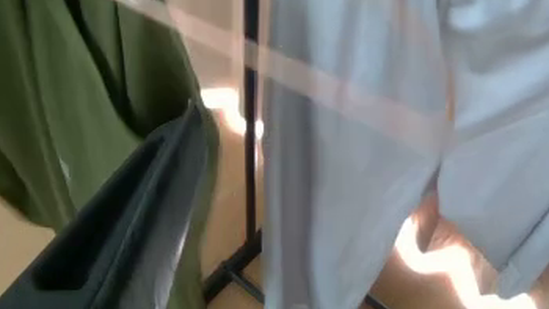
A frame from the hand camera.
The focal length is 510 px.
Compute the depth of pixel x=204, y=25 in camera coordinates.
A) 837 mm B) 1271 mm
B)
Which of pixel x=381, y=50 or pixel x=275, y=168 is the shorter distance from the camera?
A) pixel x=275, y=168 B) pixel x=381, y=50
B)
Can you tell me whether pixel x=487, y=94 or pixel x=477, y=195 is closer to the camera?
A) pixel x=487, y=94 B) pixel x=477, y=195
A)
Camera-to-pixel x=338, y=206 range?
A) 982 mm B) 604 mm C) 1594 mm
B)
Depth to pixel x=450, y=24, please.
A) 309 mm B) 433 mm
B)
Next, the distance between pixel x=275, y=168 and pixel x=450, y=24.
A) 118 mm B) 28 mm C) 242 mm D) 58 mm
C)
